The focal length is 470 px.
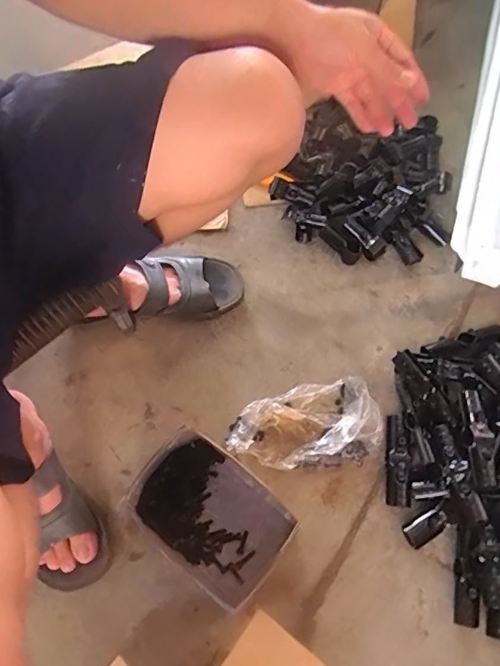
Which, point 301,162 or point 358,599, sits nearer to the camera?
point 358,599

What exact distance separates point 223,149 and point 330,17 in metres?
0.179

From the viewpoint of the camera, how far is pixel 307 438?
693 millimetres

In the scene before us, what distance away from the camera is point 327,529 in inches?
25.85

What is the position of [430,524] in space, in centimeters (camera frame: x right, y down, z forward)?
(25.0, 26.6, 65.0)

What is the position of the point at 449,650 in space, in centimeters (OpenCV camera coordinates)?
(26.1, 41.6, 61.1)

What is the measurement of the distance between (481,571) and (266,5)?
0.728m

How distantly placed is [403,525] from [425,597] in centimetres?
9.4

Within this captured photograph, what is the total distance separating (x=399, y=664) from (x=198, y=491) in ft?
1.116

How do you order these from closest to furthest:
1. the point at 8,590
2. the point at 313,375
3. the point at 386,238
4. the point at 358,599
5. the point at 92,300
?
the point at 8,590, the point at 92,300, the point at 358,599, the point at 313,375, the point at 386,238

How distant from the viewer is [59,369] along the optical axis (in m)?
0.743

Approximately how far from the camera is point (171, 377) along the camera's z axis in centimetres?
74.1

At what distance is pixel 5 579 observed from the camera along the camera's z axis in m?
0.297

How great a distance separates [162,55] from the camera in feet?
1.608

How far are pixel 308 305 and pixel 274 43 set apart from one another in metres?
0.402

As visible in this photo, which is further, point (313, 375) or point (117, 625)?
point (313, 375)

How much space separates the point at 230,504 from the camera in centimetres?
66.4

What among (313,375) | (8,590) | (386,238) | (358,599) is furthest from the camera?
(386,238)

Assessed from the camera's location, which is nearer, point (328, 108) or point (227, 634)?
point (227, 634)

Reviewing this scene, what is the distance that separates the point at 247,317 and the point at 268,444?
0.213 m

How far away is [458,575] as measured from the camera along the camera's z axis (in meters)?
0.627

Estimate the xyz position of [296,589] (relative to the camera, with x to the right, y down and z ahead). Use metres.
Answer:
(0.063, 0.346, 0.631)

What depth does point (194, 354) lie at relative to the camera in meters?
0.753
